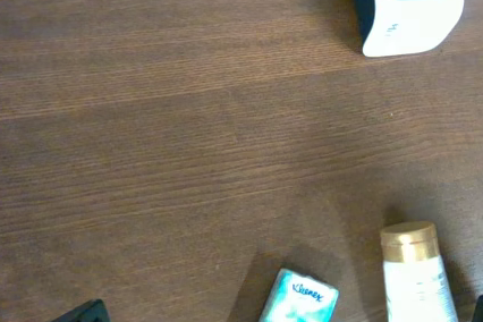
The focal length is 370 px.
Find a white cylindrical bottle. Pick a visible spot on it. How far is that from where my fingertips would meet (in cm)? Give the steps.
Where the fingertips would meet: pixel (289, 318), depth ≈ 9.5 cm
White cylindrical bottle: pixel (422, 312), depth ≈ 30.6 cm
Forward = object depth - fingertip depth = 30.6 - 9.5 = 21.1 cm
Right of the fingertips ≈ 10.8 cm
Down from the fingertips ≈ 7.0 cm
Distance = √(forward² + right² + down²) = √(21.1² + 10.8² + 7.0²) = 24.7 cm
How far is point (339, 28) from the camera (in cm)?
38.2
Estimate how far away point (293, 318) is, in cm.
30.6
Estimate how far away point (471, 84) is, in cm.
40.3
